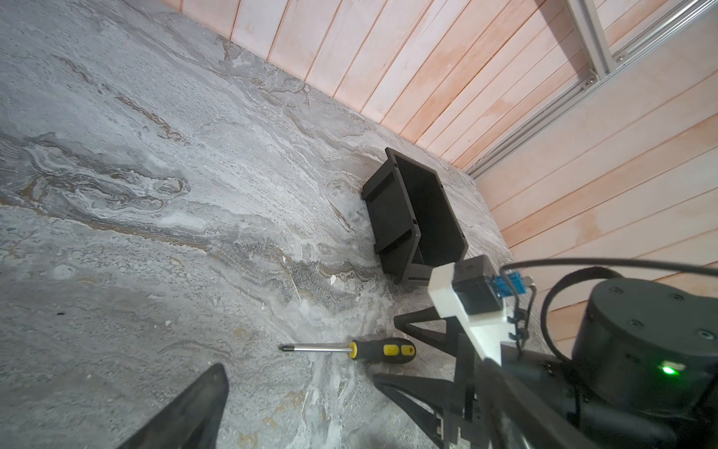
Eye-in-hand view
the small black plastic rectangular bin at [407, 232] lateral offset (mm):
right by 66
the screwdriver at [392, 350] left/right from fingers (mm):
right by 42
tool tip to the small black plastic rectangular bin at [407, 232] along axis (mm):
211
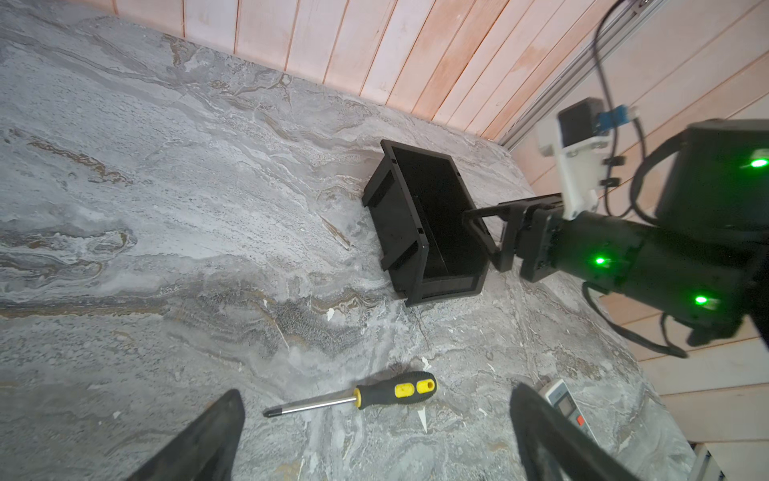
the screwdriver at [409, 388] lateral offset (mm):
right by 28
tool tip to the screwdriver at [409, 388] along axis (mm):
101
